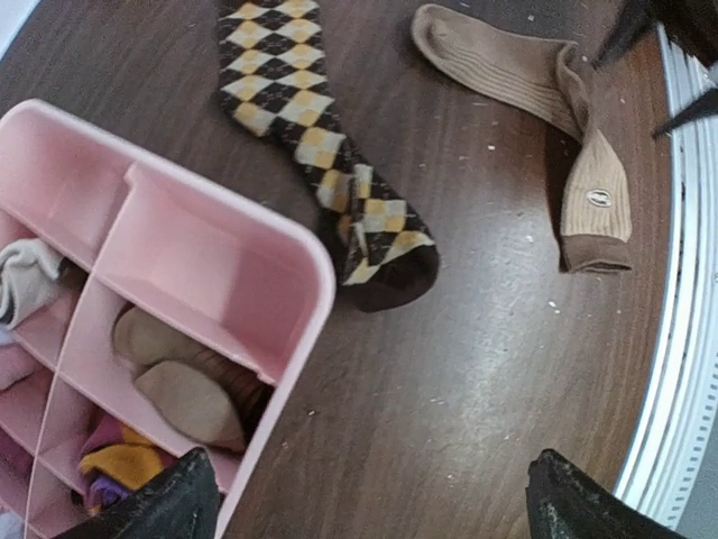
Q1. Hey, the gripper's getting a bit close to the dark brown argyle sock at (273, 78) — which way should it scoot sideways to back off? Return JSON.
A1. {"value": "right"}

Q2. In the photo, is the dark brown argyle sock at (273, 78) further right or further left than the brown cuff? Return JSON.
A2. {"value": "left"}

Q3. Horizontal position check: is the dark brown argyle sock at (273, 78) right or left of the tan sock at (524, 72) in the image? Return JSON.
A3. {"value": "left"}

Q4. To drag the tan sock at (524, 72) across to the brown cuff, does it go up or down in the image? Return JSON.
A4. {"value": "down"}

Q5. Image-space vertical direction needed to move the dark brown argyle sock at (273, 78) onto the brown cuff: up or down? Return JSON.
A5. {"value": "down"}

